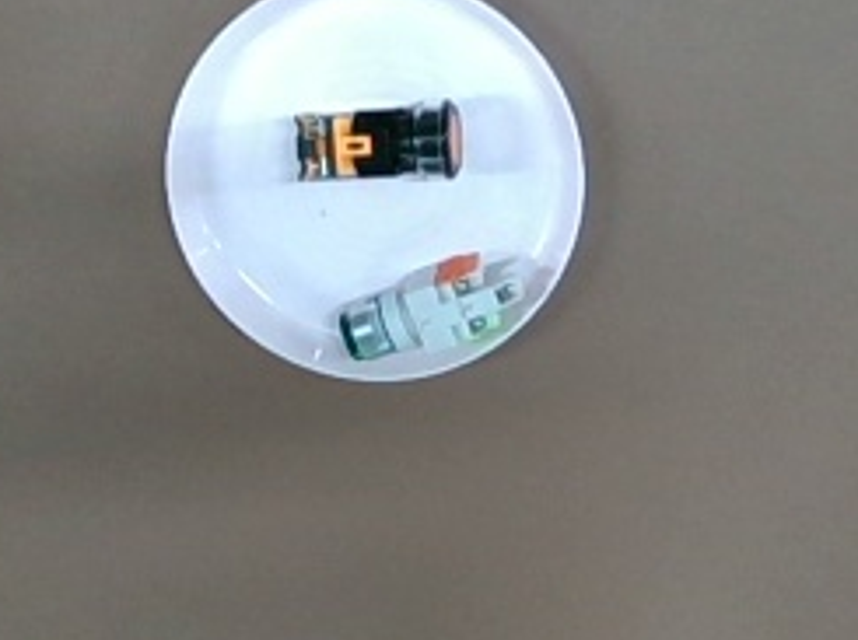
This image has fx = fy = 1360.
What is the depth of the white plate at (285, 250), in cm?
60.3
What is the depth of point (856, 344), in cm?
63.1
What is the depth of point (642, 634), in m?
0.67
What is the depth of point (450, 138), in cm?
58.3
